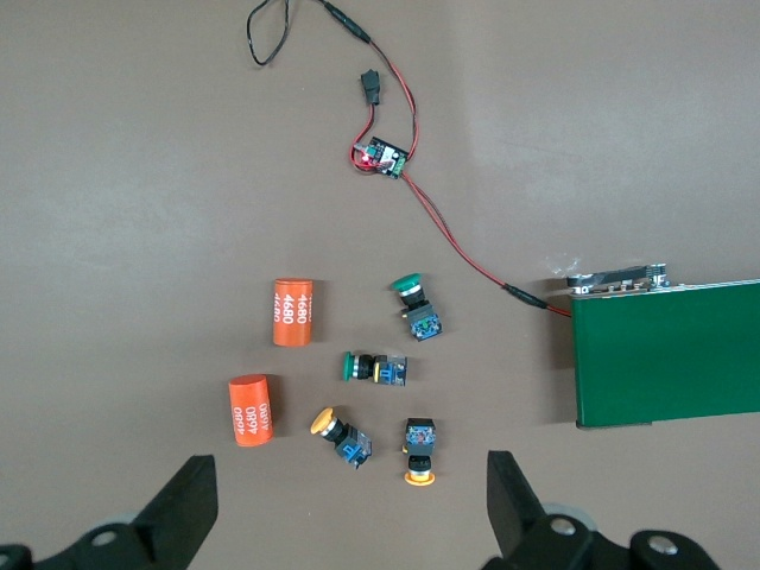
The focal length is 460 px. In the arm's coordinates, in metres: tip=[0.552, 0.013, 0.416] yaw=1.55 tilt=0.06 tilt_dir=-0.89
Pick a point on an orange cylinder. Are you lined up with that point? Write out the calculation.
Orange cylinder: pixel (291, 290)
Spot straight below the gripper: (390, 297)
Error right in the picture ≈ -0.117 m
Error up in the picture ≈ 0.016 m
Picture right, in the arm's axes = (cos(yaw), sin(yaw)) = (cos(1.55), sin(1.55)) = (0.021, 1.000)
Picture up, in the arm's axes = (-sin(yaw), cos(yaw)) = (-1.000, 0.021)
Move = error right * picture right + error up * picture up = -0.117 * (0.021, 1.000) + 0.016 * (-1.000, 0.021) = (-0.018, -0.117) m
Goal = tip + move = (0.552, 0.013) + (-0.018, -0.117) = (0.534, -0.104) m
Distance to move = sqrt((-0.018)^2 + (-0.117)^2) = 0.118 m
Lined up (within 0.02 m)? 0.118 >= 0.02, so no
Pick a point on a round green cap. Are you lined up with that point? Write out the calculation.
Round green cap: pixel (405, 284)
Spot straight below the gripper: (390, 297)
Error right in the picture ≈ 0.019 m
Error up in the picture ≈ 0.019 m
Picture right, in the arm's axes = (cos(yaw), sin(yaw)) = (cos(1.55), sin(1.55)) = (0.021, 1.000)
Picture up, in the arm's axes = (-sin(yaw), cos(yaw)) = (-1.000, 0.021)
Move = error right * picture right + error up * picture up = 0.019 * (0.021, 1.000) + 0.019 * (-1.000, 0.021) = (-0.019, 0.019) m
Goal = tip + move = (0.552, 0.013) + (-0.019, 0.019) = (0.533, 0.032) m
Distance to move = sqrt((-0.019)^2 + 0.019^2) = 0.027 m
Lined up (within 0.02 m)? 0.027 >= 0.02, so no
